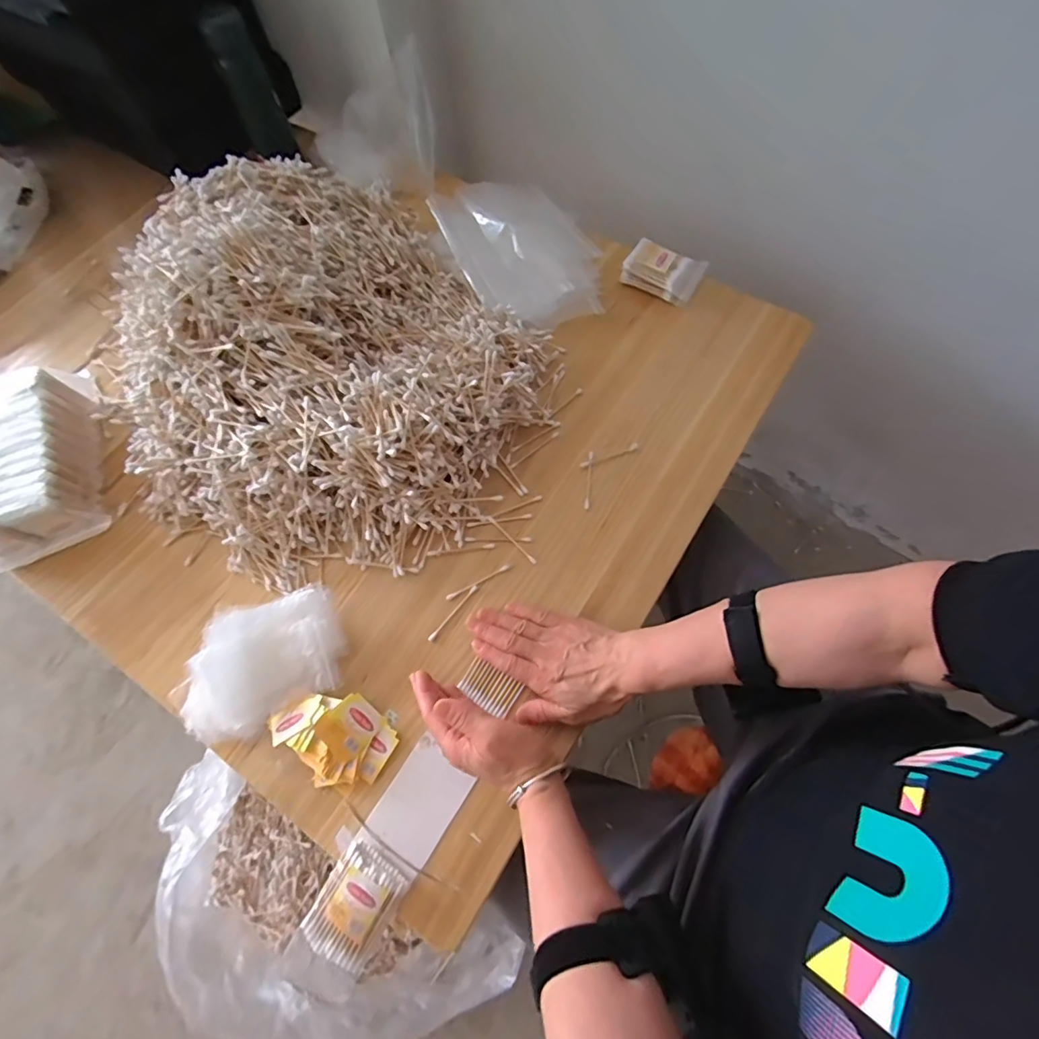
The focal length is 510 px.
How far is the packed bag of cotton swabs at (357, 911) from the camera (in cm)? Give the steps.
Endpoints: (389, 849), (323, 959)
True span: about 10.3 cm
Apparent span = sqrt((389 - 323)^2 + (959 - 849)^2) = 128 px
Depth = focal length * true span / apparent span = 510 * 10.3 / 128 = 41.0 cm
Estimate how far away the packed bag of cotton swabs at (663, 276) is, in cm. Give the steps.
Endpoints: (625, 258), (697, 287)
True span: about 9.3 cm
Apparent span = sqrt((697 - 625)^2 + (287 - 258)^2) = 78 px
Depth = focal length * true span / apparent span = 510 * 9.3 / 78 = 60.8 cm
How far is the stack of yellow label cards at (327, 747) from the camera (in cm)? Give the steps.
Endpoints: (271, 740), (400, 740)
True span: about 11.3 cm
Apparent span = 400 - 271 = 129 px
Depth = focal length * true span / apparent span = 510 * 11.3 / 129 = 44.7 cm
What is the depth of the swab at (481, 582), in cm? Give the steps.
Endpoints: (445, 600), (511, 566)
True span: about 7.4 cm
Apparent span = sqrt((511 - 445)^2 + (600 - 566)^2) = 74 px
Depth = focal length * true span / apparent span = 510 * 7.4 / 74 = 51.0 cm
